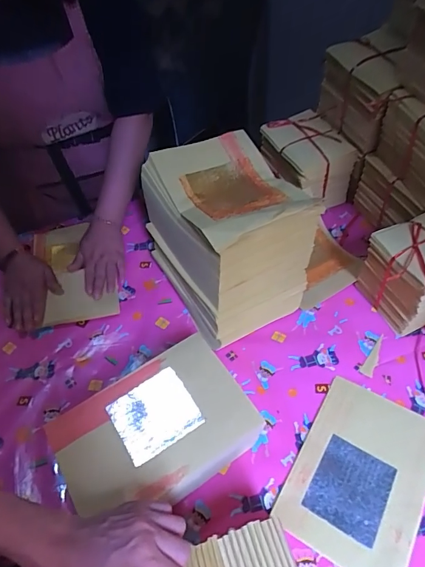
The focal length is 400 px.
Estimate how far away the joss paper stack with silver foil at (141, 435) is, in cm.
49.7
